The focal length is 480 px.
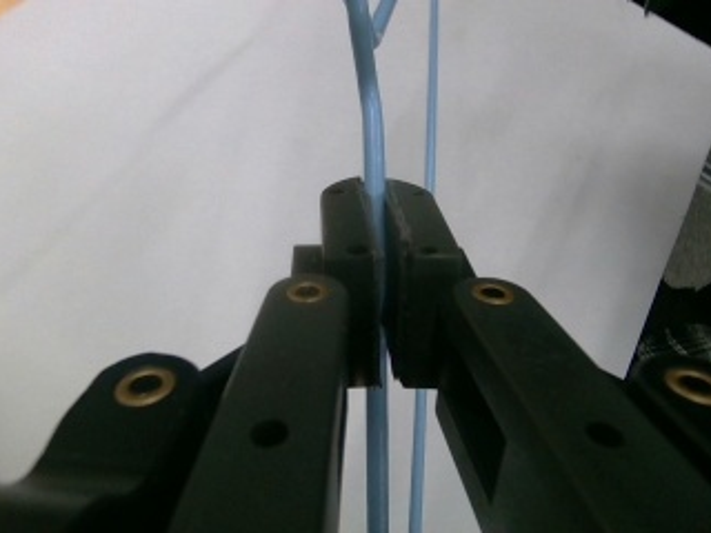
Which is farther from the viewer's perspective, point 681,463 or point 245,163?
point 245,163

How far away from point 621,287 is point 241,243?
27.4cm

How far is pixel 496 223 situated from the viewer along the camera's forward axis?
13.96 inches

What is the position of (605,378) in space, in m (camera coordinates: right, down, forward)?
(0.032, 0.014, 0.062)

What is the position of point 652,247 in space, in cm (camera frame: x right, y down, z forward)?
(22.9, -1.5, 37.6)

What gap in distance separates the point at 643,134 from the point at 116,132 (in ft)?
1.385

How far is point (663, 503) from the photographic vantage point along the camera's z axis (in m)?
0.046

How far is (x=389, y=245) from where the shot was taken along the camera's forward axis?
0.103 meters

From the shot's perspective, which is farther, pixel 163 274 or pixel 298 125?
pixel 298 125

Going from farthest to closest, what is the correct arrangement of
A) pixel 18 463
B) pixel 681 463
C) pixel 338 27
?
pixel 338 27, pixel 18 463, pixel 681 463

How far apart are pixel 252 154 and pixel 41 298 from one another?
0.159 metres

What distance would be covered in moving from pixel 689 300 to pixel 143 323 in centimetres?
46.5

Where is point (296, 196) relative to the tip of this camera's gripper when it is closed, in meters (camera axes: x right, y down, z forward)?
(-0.043, -0.043, 0.222)

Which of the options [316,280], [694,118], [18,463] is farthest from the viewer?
[694,118]

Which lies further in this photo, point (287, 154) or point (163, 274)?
point (287, 154)

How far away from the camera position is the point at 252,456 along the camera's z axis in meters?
0.050

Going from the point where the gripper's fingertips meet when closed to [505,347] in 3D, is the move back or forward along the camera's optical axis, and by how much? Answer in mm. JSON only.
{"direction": "back", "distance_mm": 40}

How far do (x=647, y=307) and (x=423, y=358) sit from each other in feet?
1.087

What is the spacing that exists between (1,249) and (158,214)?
0.091 metres

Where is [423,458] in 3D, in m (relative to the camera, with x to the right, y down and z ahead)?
(0.039, 0.112, 0.281)

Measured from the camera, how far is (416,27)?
411 millimetres

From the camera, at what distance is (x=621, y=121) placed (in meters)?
0.420

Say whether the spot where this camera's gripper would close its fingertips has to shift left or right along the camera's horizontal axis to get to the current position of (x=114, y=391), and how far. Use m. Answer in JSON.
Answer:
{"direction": "left", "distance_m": 0.033}

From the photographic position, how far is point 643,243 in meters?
0.376

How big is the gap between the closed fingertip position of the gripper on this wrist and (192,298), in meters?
0.211

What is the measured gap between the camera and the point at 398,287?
0.092 m

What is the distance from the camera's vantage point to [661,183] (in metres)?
0.403
